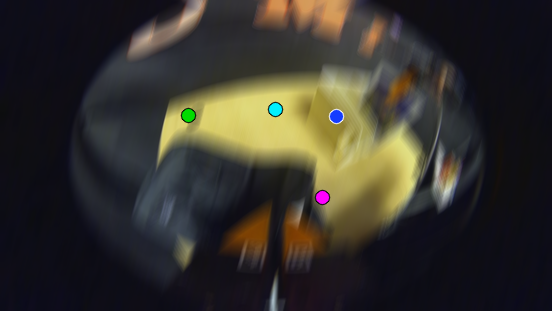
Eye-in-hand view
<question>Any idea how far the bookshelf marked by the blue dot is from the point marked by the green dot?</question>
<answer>approx 531 millimetres</answer>
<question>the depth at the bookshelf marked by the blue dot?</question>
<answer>Roughly 343 millimetres.</answer>
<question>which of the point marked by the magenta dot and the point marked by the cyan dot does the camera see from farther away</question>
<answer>The point marked by the cyan dot is farther.</answer>
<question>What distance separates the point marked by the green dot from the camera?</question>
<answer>Estimated at 448 millimetres.</answer>
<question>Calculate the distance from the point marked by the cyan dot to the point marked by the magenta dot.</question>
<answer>375 millimetres</answer>
